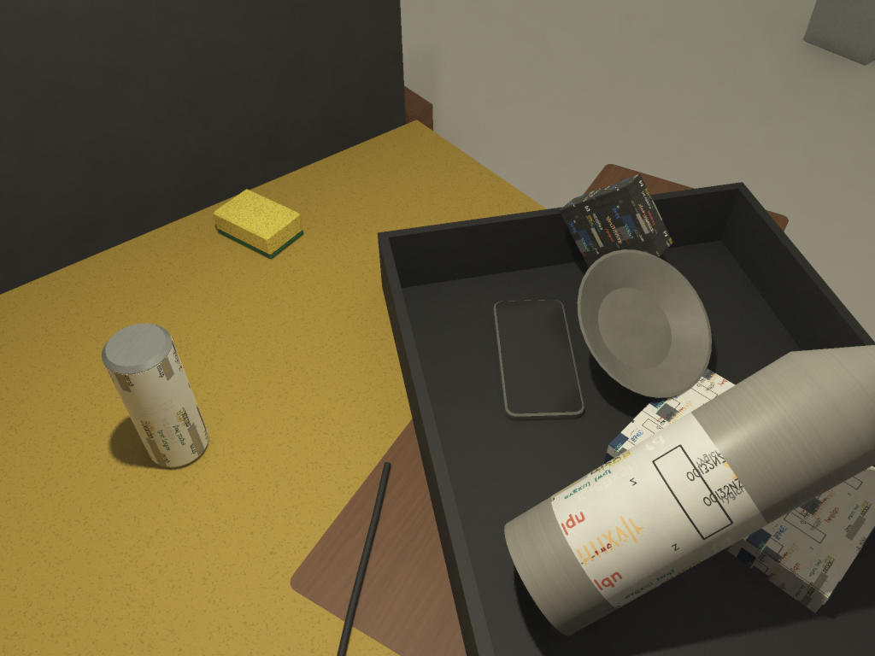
depth of the can seen at 156,394
In centimetres, please.
Answer: 59.9 cm
What's nearer the camera in this picture, the plate seen at 644,323 or the sponge seen at 259,223?
Answer: the plate
How far does the camera sit from the box seen at 616,220? In centimetres, please.
Answer: 73.2 cm
Quick one: depth of pixel 620,439? In centimetres, please.
Answer: 64.9 cm
